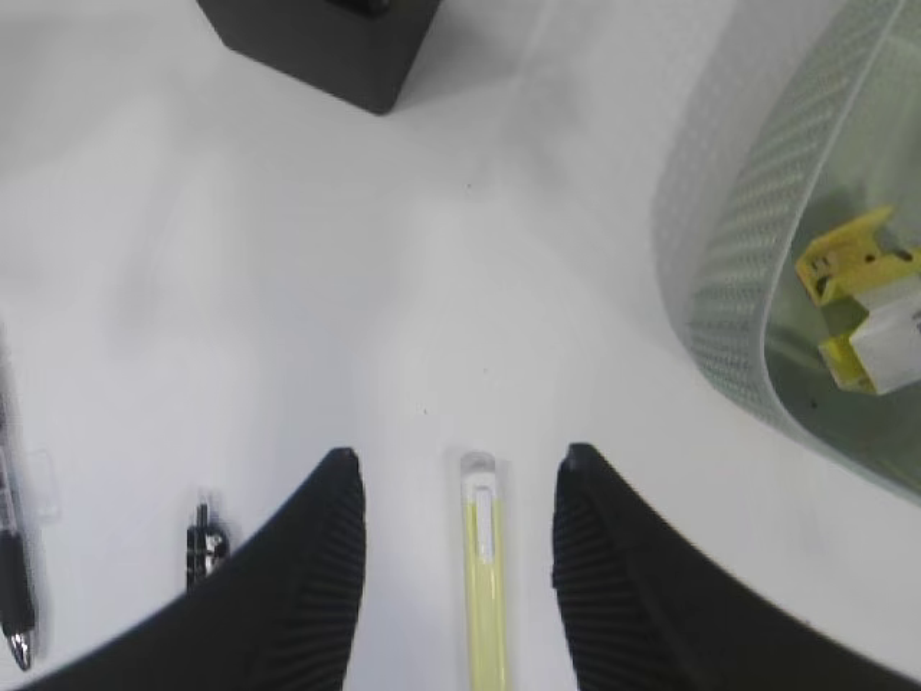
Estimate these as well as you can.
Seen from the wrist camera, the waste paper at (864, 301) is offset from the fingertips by 17 cm right.
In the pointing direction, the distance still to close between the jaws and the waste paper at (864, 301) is 17 cm.
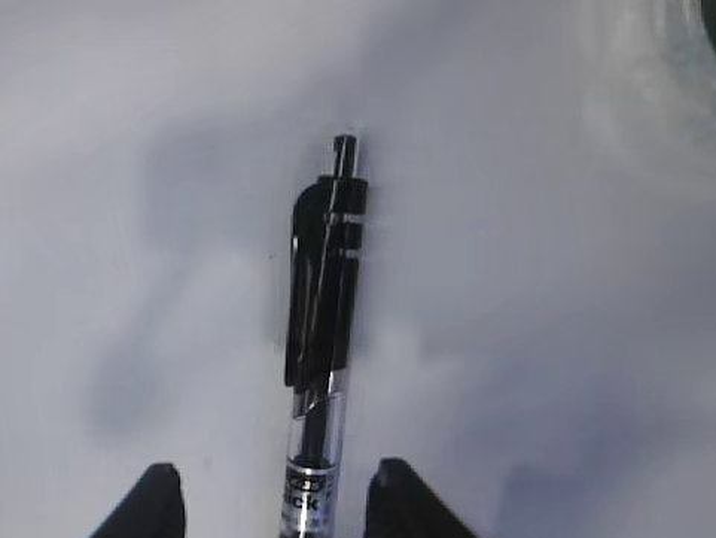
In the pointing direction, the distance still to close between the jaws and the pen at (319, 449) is 4 cm.
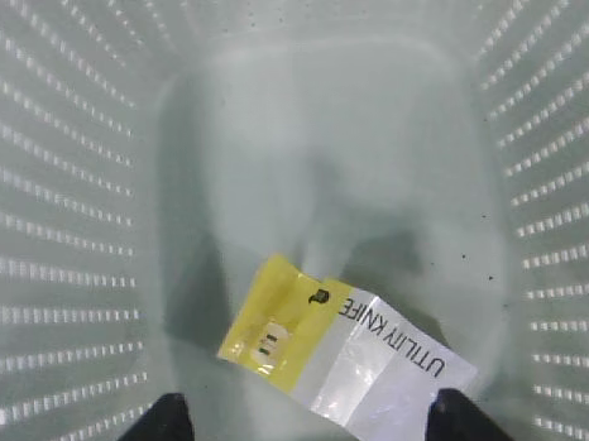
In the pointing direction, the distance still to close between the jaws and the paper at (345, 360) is 6 cm.
